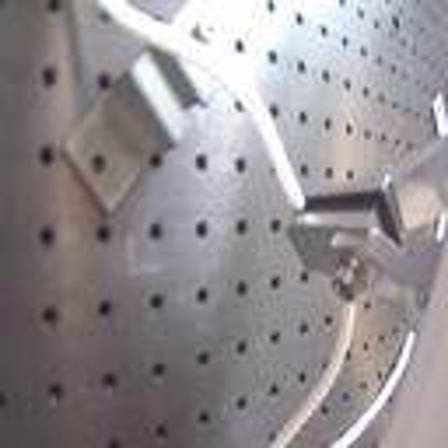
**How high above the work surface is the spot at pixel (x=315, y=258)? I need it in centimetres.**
about 6.5 cm

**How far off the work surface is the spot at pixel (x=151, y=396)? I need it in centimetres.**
about 0.0 cm

